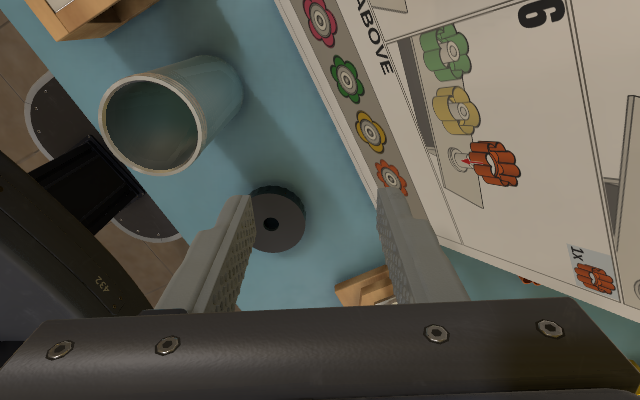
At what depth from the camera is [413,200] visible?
255 mm

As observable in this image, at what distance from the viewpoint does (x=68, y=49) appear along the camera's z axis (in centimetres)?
26.7

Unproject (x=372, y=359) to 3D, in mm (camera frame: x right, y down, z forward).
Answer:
(9, 28, 64)

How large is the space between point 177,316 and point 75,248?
0.340 m

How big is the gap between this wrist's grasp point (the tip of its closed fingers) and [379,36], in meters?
0.095

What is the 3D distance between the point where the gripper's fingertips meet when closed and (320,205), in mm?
159

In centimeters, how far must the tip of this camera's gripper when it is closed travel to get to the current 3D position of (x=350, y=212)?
16.4

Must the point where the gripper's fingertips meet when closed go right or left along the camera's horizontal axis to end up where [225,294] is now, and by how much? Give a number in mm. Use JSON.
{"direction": "left", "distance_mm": 27}

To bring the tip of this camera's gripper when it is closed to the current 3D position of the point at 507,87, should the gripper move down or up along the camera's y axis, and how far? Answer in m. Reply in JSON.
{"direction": "up", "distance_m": 0.049}

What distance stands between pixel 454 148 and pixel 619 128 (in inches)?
2.97

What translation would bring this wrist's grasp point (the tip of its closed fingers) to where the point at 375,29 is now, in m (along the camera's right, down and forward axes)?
(0.030, -0.090, 0.020)

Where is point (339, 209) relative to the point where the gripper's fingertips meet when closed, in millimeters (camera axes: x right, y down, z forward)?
(19, 3, 160)

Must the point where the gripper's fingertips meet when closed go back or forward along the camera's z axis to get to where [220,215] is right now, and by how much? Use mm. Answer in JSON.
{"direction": "back", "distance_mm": 20}

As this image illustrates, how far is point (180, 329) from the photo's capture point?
0.073m

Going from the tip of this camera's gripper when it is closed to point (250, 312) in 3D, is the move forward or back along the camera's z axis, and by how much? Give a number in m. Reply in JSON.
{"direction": "back", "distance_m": 0.088}

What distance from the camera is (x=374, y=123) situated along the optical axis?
0.237 meters

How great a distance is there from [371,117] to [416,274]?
0.494 feet

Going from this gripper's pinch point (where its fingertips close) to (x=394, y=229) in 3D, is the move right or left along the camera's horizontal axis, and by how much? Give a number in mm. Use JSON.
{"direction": "right", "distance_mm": 28}

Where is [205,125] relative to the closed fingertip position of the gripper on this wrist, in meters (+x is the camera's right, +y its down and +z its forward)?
(-0.056, -0.043, 0.023)

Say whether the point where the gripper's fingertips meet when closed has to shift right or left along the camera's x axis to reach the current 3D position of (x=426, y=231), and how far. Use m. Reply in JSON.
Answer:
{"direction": "right", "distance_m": 0.038}
